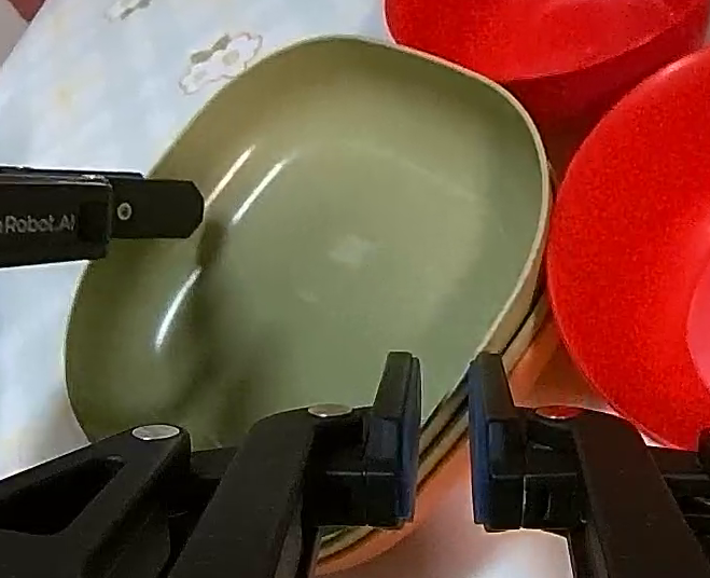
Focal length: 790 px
Q: which one is more distant the green plate at x=320, y=232 or the point at x=294, y=537
Answer in a sentence.
A: Between the green plate at x=320, y=232 and the point at x=294, y=537, the object deeper in the scene is the green plate at x=320, y=232.
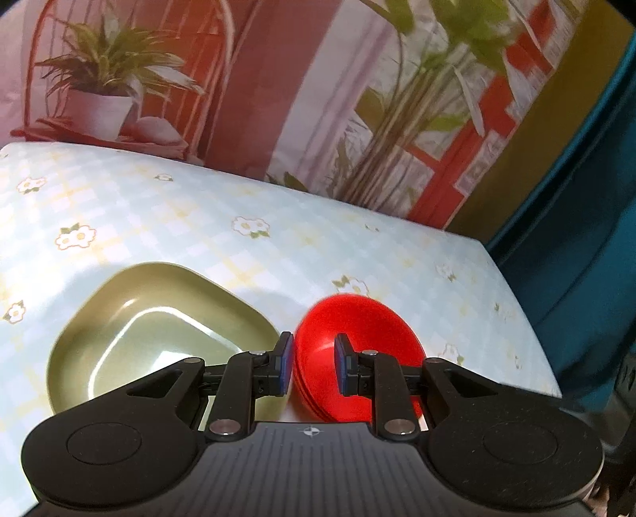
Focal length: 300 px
Q: which one is more distant the point at x=121, y=262 or the olive green plate at x=159, y=334
Answer in a sentence.
A: Between the point at x=121, y=262 and the olive green plate at x=159, y=334, the object deeper in the scene is the point at x=121, y=262.
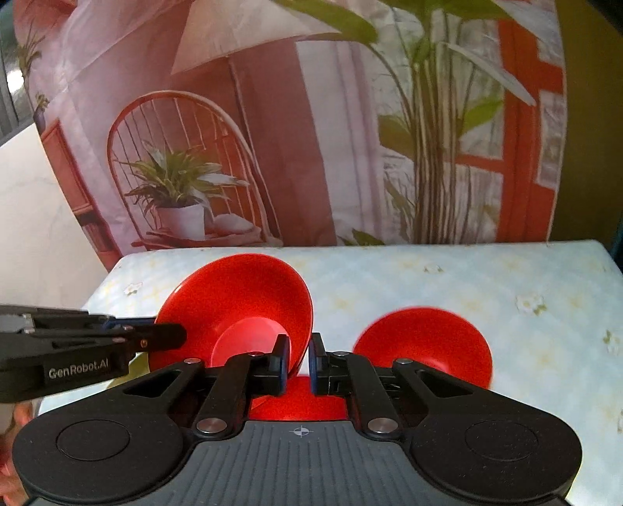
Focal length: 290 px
Q: which one is more distant the point at x=288, y=77 or the red bowl at x=234, y=299
Answer in a sentence.
A: Between the point at x=288, y=77 and the red bowl at x=234, y=299, the object deeper in the scene is the point at x=288, y=77.
